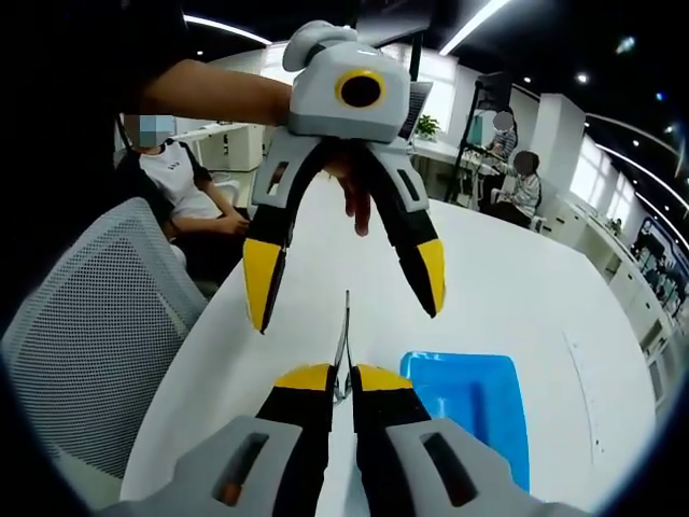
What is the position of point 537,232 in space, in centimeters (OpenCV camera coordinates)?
(173.2, -27.9, 151.2)

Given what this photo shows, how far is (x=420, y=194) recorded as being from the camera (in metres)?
0.150

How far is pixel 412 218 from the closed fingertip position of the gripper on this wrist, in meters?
0.101

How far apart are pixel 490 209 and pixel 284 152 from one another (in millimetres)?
2195

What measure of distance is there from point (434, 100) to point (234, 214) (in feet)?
13.031

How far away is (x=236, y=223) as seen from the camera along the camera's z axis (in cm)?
71.7

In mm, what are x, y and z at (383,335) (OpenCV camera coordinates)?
(42, 83, 249)

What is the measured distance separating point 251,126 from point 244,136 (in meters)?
0.168

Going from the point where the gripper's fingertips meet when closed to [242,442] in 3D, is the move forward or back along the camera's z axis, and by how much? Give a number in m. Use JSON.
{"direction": "back", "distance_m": 0.082}

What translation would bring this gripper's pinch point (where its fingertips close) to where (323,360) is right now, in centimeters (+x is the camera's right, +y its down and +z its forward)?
(-2.8, 3.7, 9.0)

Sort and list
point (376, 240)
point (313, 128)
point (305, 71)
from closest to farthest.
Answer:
point (305, 71), point (313, 128), point (376, 240)

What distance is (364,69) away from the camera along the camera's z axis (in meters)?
0.089

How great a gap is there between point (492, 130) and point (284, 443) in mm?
2037

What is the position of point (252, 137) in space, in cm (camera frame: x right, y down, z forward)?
(-136.9, -181.9, 273.3)

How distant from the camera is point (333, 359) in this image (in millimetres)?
218

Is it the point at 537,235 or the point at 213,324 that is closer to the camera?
the point at 213,324

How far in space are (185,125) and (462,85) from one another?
192.43 inches

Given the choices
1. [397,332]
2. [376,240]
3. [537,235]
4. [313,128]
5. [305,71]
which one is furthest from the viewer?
[537,235]

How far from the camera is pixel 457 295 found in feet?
1.029

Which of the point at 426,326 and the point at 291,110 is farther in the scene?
the point at 426,326

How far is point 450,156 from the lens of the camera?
1724 mm

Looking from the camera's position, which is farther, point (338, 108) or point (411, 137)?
point (411, 137)

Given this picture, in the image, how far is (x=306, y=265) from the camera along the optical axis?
32.8 cm

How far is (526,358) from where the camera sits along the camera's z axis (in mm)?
225

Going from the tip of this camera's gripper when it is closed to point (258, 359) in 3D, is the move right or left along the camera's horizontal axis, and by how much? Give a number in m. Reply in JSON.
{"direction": "left", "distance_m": 0.093}

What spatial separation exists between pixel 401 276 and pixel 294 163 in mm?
247

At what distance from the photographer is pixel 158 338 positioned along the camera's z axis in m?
0.186
